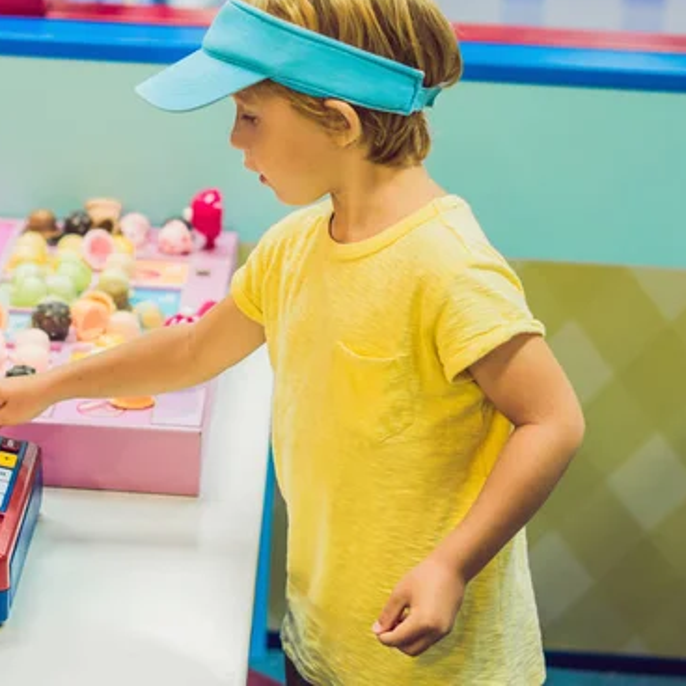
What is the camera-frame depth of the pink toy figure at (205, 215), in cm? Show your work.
Edge pixels: (211, 187), (207, 250)
True span across the view ≈ 7.6 cm
Span in the image = √((211 - 207)² + (250 - 187)²) = 63 px
Focal length ≈ 1630 px
Depth = focal length · true span / span in the image = 1630 · 7.6 / 63 = 196.6 cm
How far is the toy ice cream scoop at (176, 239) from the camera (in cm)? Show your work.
Edge pixels: (156, 238), (192, 238)
True span across the view ≈ 4.3 cm
Span in the image = 192 - 156 = 36 px
Depth = focal length · true span / span in the image = 1630 · 4.3 / 36 = 194.7 cm
